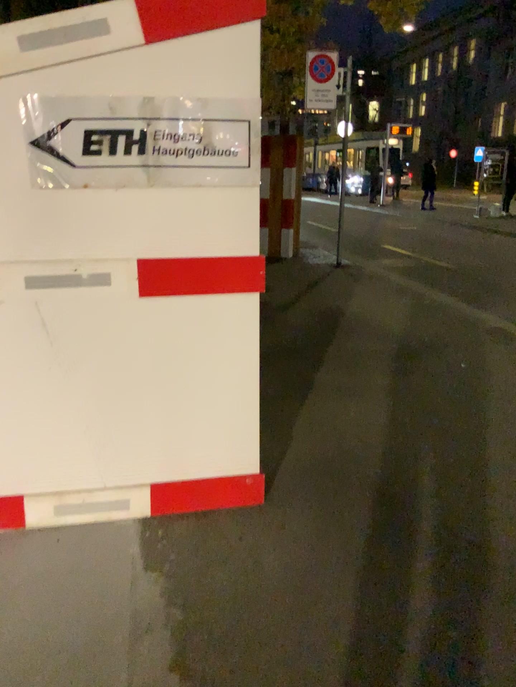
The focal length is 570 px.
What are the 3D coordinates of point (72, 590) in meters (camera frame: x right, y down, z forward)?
(-0.64, 0.89, 1.98)

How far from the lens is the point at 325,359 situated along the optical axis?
4.39 m

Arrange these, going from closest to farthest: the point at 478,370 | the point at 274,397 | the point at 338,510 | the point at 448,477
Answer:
the point at 338,510, the point at 448,477, the point at 274,397, the point at 478,370

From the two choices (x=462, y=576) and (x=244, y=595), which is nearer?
(x=244, y=595)

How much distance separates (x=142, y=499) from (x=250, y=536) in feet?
1.59

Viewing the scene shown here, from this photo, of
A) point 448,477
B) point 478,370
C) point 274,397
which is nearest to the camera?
point 448,477

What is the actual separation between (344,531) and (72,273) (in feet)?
4.88

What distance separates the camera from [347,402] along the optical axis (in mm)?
3656

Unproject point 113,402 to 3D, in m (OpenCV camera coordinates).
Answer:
(-0.58, 0.27, 2.27)

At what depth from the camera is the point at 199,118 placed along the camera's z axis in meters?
2.03

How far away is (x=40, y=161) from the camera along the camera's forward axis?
1.94 m

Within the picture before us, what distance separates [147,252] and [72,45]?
2.39 ft

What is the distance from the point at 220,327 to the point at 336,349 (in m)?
2.49

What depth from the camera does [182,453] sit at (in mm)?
2420

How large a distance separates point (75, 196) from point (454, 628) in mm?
1950

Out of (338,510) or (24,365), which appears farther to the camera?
(338,510)

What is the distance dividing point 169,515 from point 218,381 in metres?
0.62

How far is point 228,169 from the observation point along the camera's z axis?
2.12 metres

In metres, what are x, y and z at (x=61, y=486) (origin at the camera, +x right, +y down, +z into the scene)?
(-0.81, 0.62, 2.35)

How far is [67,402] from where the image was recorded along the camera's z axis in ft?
7.32

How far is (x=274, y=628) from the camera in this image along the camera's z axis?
72.2 inches

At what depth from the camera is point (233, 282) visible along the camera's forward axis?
2242 millimetres
